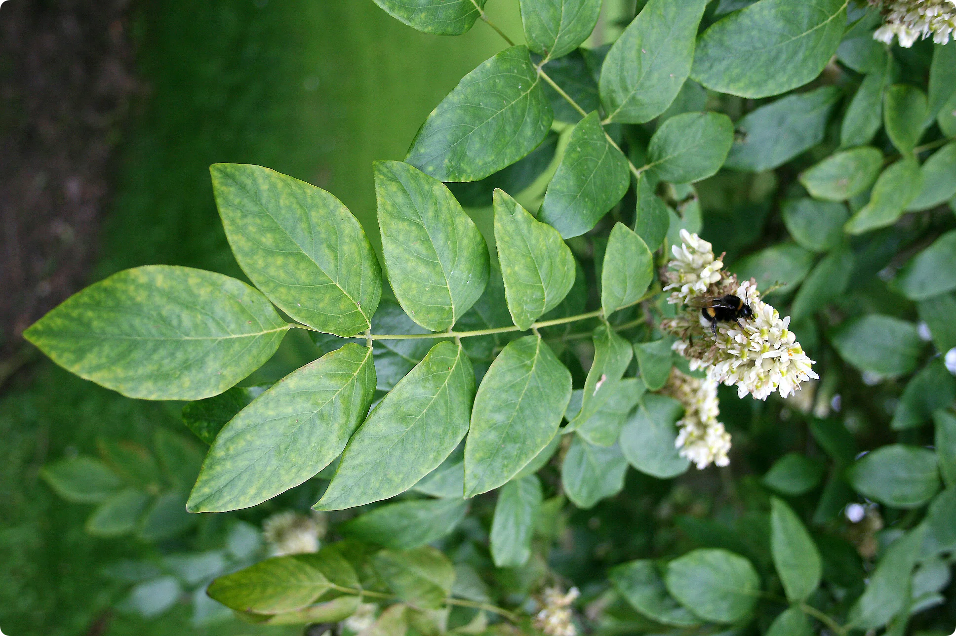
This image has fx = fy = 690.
Question: For this image, determine the depth of the white flower cluster seen at column 738, row 341. Give it in meters. Digits only.
Answer: 0.221

Question: the green leaflet seen at column 163, row 332 further than 0.14 m from cam
Answer: yes

Question: I need to know if the bumblebee seen at column 722, row 309 is closer than 0.09 m to the camera.
Answer: no

Question: Measure the spot at column 509, row 83 to the green stem seen at column 495, row 329, straight line. Give it in meters. Digits only.
Answer: 0.086

